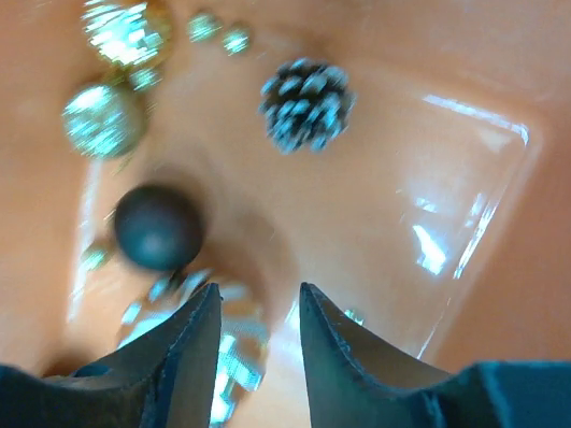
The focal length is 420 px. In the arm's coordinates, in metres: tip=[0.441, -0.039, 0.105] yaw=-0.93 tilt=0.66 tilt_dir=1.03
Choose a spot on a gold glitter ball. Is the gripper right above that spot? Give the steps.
Gold glitter ball: pixel (127, 20)
Where the gripper would land: (304, 235)
Offset right in the picture: about -0.073 m
Offset up in the picture: about 0.103 m
Picture right, in the arm's axes = (cos(yaw), sin(yaw)) = (cos(-0.93), sin(-0.93)) = (0.598, -0.802)
Picture up, in the arm's axes = (-sin(yaw), cos(yaw)) = (0.802, 0.598)
Move = offset right * picture right + offset up * picture up = -0.073 * (0.598, -0.802) + 0.103 * (0.802, 0.598) = (0.039, 0.120) m
Goal = tip + move = (0.441, -0.039) + (0.039, 0.120) = (0.480, 0.081) m
Distance to move = sqrt(0.039^2 + 0.120^2) = 0.126 m
Lined up (within 0.02 m)? 0.126 >= 0.02, so no
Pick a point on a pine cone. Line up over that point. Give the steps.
Pine cone: pixel (307, 107)
Where the gripper would land: (304, 235)
Offset right in the picture: about 0.008 m
Offset up in the picture: about 0.065 m
Picture right, in the arm's axes = (cos(yaw), sin(yaw)) = (cos(-0.93), sin(-0.93)) = (0.598, -0.802)
Picture up, in the arm's axes = (-sin(yaw), cos(yaw)) = (0.802, 0.598)
Move = offset right * picture right + offset up * picture up = 0.008 * (0.598, -0.802) + 0.065 * (0.802, 0.598) = (0.057, 0.032) m
Goal = tip + move = (0.441, -0.039) + (0.057, 0.032) = (0.498, -0.007) m
Distance to move = sqrt(0.057^2 + 0.032^2) = 0.065 m
Lined up to begin with (within 0.02 m)? 0.065 >= 0.02, so no
